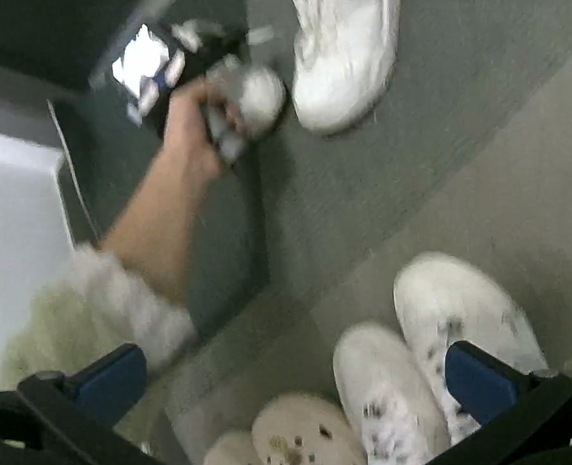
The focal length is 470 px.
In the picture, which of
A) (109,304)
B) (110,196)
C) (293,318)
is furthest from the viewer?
(110,196)

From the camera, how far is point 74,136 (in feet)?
2.894

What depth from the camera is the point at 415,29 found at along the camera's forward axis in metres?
0.510

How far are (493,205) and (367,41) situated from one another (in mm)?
228

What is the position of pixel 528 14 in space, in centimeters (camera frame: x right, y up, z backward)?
(26.0, 23.8, -42.4)

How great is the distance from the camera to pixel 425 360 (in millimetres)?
382

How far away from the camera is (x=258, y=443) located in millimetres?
485

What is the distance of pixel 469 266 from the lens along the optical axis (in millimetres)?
413

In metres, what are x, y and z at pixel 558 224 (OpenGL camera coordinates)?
(0.252, 0.008, -0.387)

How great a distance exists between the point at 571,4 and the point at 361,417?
47.8 cm

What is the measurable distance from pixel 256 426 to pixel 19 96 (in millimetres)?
772

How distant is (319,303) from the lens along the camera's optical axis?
54.1cm

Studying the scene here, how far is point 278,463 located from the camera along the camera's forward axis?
1.503 feet

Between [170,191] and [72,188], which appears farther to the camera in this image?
[72,188]

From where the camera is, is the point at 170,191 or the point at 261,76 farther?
the point at 261,76

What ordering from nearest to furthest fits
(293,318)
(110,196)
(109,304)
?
(109,304) → (293,318) → (110,196)

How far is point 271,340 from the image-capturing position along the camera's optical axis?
0.577 meters

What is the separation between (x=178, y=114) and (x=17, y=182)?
561 millimetres

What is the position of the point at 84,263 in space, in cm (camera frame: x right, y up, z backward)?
(-17.3, -2.6, -37.8)

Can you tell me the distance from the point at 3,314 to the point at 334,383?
19.42 inches

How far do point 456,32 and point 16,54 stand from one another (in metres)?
0.905

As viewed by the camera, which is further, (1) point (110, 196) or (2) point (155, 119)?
(1) point (110, 196)

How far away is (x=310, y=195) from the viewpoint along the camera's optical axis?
57.1 centimetres
